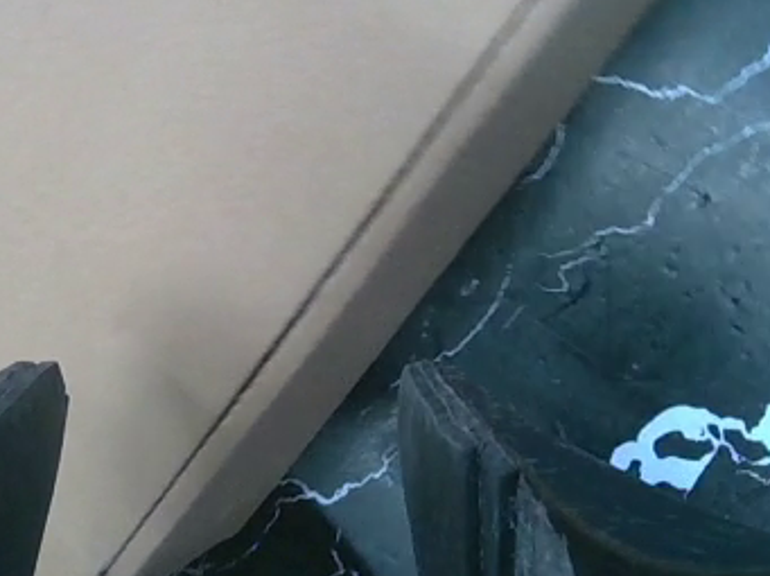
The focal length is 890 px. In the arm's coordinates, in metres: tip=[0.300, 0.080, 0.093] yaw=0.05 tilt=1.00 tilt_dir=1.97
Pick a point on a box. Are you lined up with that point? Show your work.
Box: at (123, 57)
Spot straight below the gripper: (274, 372)
Gap right in the image ≈ -0.032 m
Gap up in the image ≈ 0.063 m
Image right, in the arm's axes = (cos(yaw), sin(yaw)) = (cos(0.05), sin(0.05)) = (0.999, 0.050)
Image up, in the arm's axes = (-sin(yaw), cos(yaw)) = (-0.050, 0.999)
Move = gap right × image right + gap up × image up = -0.032 × (0.999, 0.050) + 0.063 × (-0.050, 0.999) = (-0.035, 0.061) m
New position = tip + move = (0.300, 0.080) + (-0.035, 0.061) = (0.265, 0.141) m
Length of the move = √((-0.035)² + 0.061²) = 0.070 m
Lined up (within 0.02 m)? 0.070 ≥ 0.02, so no
